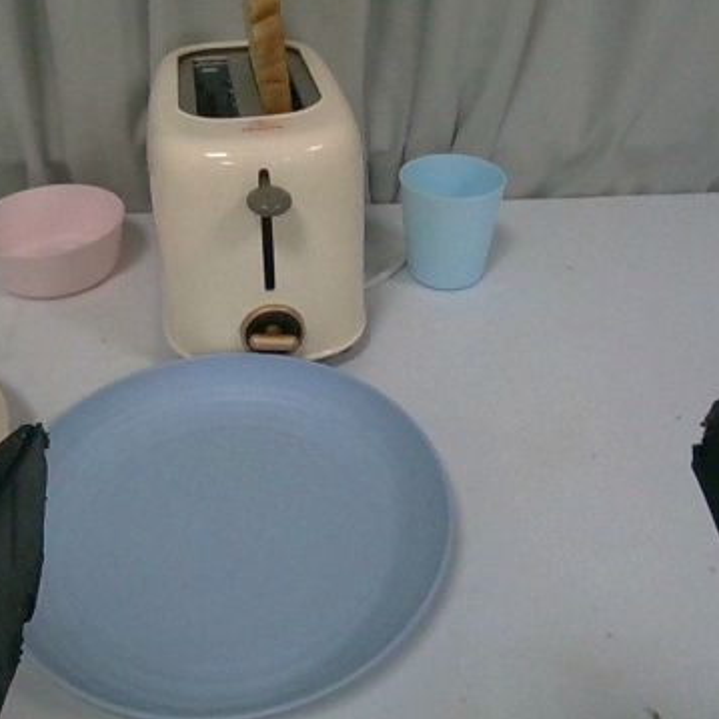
the toaster at column 255, row 189 left or right of hand:
left
the blue plate at column 249, row 529 offset above or below gripper aim (wrist camera) (centimeters):
down 25.9
the toaster at column 255, row 189 ahead of fingertips along the approach axis (centimeters):
32.9
the blue plate at column 249, row 529 lateral displacement relative to the gripper (centimeters):
left 2.2
